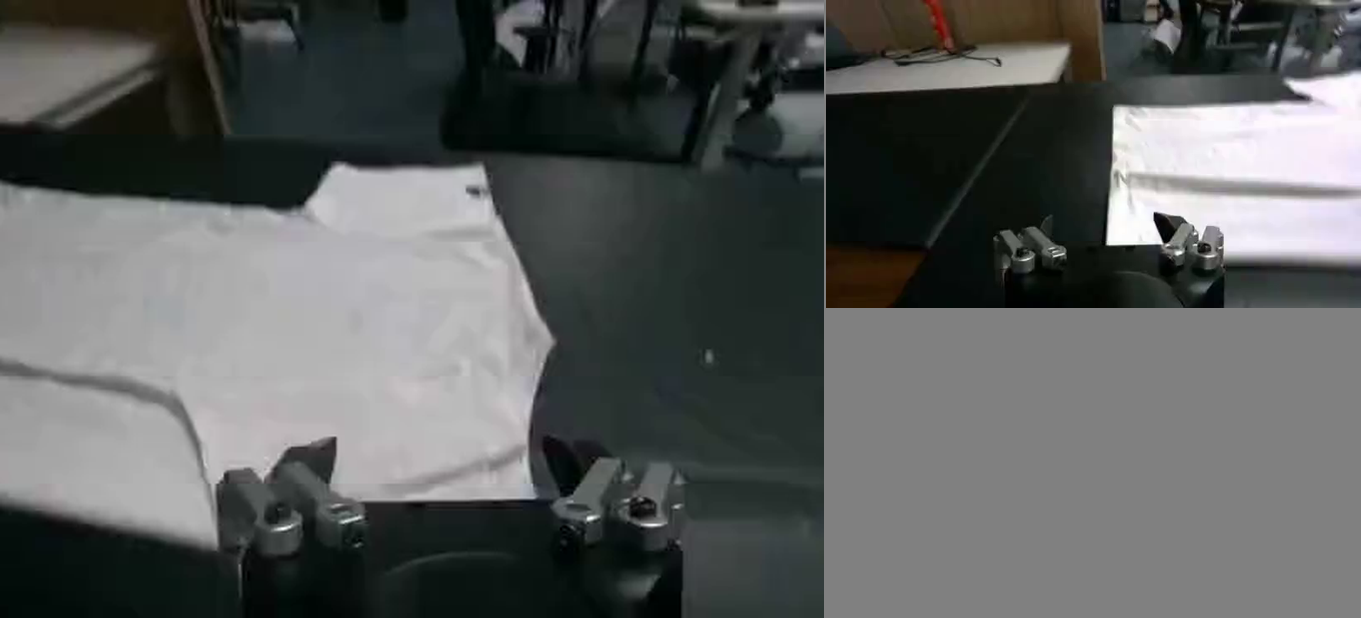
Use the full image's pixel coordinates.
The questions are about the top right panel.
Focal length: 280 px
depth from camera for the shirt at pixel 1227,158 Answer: 40.0 centimeters
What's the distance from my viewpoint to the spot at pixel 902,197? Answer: 39.9 centimeters
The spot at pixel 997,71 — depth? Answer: 90.1 centimeters
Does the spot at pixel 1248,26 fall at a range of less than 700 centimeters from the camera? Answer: yes
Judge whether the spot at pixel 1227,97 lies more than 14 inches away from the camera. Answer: yes
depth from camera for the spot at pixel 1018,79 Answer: 81.8 centimeters
